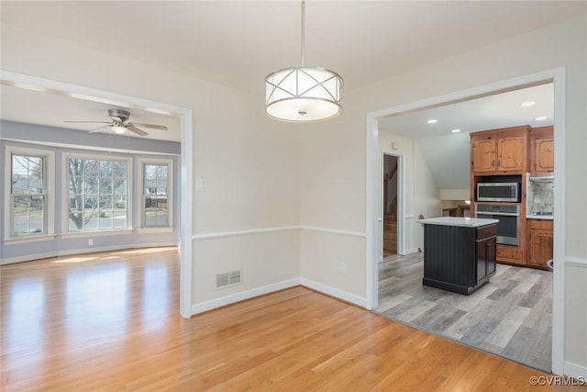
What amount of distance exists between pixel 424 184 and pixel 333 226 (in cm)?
396

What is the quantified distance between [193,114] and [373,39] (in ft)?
6.26

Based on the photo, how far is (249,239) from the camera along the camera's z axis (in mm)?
3611

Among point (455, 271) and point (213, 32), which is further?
point (455, 271)

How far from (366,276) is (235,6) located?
282 centimetres

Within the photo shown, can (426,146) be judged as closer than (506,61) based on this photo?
No

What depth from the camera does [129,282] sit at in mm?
4324

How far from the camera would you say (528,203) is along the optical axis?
5258 millimetres

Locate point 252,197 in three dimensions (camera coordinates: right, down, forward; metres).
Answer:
(-0.51, 0.02, 3.64)

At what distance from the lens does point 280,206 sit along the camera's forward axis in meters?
3.92

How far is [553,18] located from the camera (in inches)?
80.5

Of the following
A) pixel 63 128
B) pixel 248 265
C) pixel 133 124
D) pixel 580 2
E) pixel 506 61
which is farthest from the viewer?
pixel 63 128

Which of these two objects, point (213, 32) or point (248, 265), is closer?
point (213, 32)

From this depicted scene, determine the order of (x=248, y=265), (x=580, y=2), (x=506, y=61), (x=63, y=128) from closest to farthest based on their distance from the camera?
1. (x=580, y=2)
2. (x=506, y=61)
3. (x=248, y=265)
4. (x=63, y=128)

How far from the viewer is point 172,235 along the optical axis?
7.25 metres

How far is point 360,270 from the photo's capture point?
339 centimetres

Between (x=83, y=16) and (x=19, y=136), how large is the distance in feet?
15.1

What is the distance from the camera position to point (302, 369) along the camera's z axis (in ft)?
7.11

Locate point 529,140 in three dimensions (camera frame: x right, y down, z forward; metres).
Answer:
(4.23, -1.00, 5.27)

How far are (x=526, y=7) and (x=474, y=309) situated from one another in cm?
288

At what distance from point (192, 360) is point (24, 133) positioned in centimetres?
547

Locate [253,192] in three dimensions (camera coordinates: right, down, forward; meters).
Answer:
(-0.50, -0.05, 3.65)

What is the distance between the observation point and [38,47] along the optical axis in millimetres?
2260
